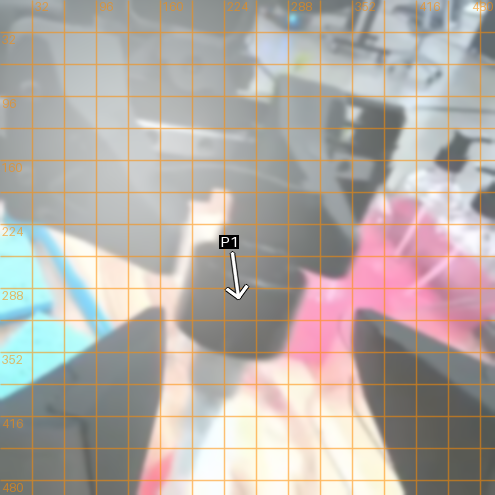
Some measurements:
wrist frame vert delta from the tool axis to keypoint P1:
Up 0.4 cm.
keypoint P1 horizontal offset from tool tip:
Left 0.6 cm.
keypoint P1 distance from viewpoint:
11.5 cm.
